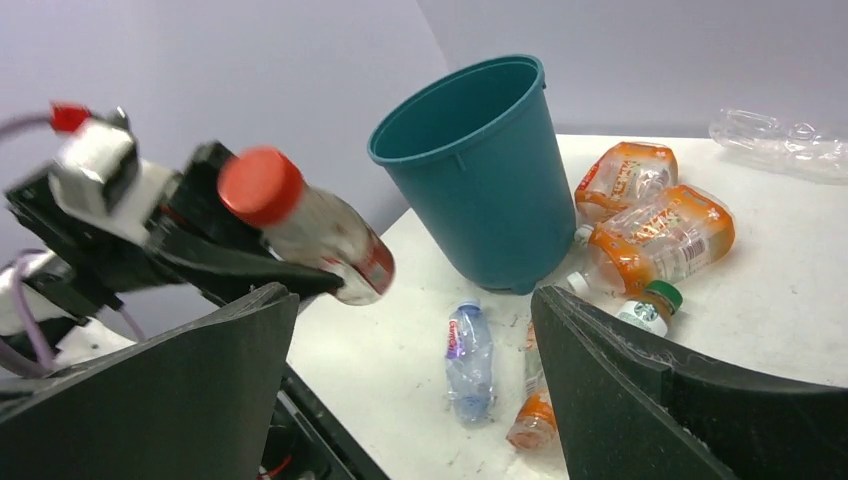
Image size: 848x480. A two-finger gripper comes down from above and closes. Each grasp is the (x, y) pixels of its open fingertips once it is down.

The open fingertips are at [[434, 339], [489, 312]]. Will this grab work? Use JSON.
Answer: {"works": false, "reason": "off_balance"}

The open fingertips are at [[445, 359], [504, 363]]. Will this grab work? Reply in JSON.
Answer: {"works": true}

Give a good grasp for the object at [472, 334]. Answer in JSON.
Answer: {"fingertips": [[443, 371], [503, 342]]}

